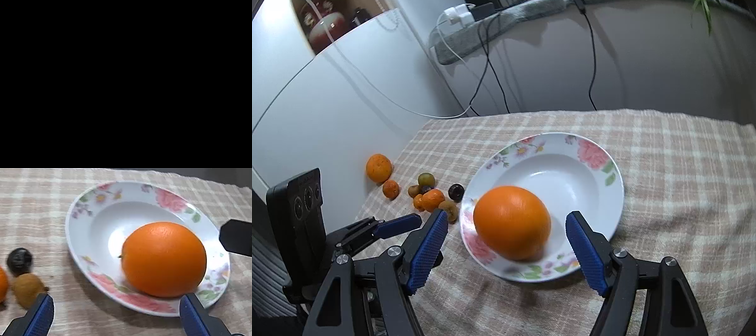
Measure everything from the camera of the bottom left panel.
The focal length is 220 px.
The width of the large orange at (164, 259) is 7 cm.
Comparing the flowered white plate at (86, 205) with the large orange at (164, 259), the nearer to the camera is the large orange.
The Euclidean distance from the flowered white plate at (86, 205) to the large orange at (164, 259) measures 11 cm.
